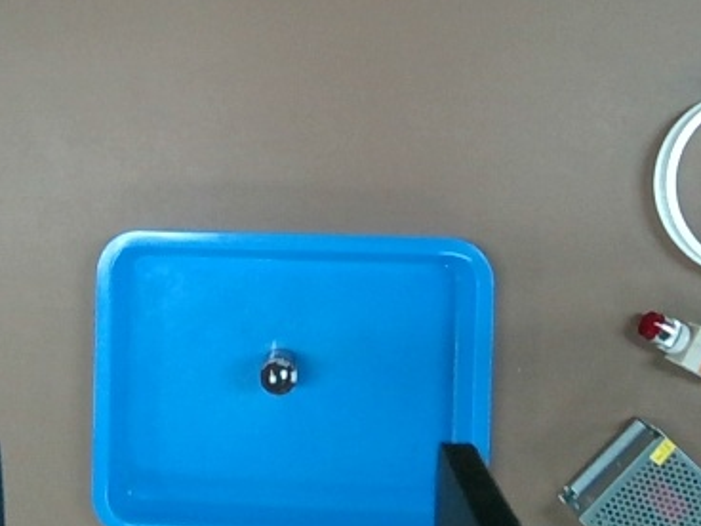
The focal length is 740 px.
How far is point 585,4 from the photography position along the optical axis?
0.65m

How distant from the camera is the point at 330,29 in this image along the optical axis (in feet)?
2.10

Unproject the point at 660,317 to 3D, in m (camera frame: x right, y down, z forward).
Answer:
(0.257, 0.044, 0.658)

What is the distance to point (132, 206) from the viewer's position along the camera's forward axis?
63.8 centimetres

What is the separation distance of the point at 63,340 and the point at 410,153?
0.35m

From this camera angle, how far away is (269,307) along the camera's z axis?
651mm

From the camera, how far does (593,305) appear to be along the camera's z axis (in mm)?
673

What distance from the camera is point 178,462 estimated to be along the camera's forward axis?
25.76 inches

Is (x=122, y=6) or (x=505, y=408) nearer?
(x=122, y=6)

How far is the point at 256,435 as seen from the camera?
0.66m

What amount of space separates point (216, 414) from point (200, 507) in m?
0.08

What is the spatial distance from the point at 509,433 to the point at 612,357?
11.1cm

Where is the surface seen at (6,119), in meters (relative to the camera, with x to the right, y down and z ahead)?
(-0.308, -0.128, 0.624)

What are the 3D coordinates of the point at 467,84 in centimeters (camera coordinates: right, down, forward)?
(10.1, -15.6, 65.1)

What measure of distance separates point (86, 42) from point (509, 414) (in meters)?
0.50

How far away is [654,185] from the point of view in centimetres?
66.8

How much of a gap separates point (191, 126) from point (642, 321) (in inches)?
16.77

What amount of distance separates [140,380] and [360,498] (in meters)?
0.22

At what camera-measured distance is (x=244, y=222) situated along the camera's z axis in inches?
25.43

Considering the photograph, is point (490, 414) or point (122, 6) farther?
point (490, 414)
